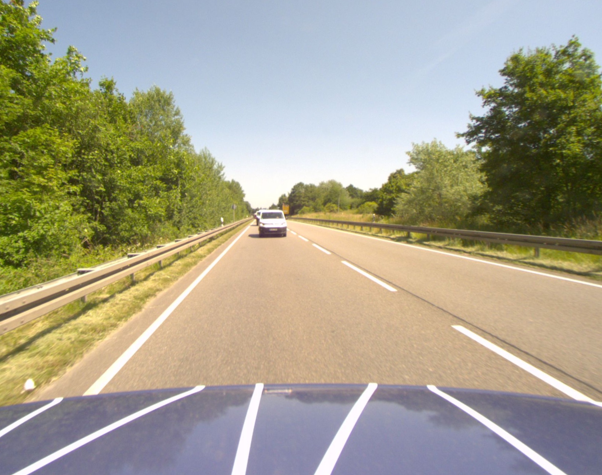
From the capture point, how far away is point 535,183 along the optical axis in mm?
15179

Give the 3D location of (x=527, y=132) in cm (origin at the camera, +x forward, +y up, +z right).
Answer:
(1427, 421, 875)

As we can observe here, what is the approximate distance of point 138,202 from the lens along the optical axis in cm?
1726

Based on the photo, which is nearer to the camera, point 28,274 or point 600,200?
point 28,274

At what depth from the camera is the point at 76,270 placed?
348 inches

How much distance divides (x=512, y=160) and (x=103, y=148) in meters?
18.9

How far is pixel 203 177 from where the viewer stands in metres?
24.8

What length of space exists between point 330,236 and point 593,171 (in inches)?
478

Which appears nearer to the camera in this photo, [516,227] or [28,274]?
[28,274]

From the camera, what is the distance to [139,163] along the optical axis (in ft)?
55.7

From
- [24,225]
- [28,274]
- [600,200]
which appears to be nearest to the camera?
[28,274]

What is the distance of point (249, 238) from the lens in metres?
21.6

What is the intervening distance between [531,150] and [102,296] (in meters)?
17.1

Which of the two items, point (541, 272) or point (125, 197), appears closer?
point (541, 272)

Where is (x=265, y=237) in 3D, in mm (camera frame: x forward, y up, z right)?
(21857, 27, -2507)

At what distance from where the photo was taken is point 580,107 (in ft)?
47.3

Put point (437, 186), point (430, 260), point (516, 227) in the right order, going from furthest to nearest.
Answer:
point (437, 186) > point (516, 227) > point (430, 260)

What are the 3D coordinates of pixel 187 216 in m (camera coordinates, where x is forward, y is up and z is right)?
(20.87, 1.37, -7.51)

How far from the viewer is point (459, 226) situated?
1977 cm

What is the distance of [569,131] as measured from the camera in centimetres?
1348

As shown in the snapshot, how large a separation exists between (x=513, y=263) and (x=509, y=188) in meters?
7.66

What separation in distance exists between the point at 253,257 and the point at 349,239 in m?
8.15

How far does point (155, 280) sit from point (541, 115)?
53.3 feet
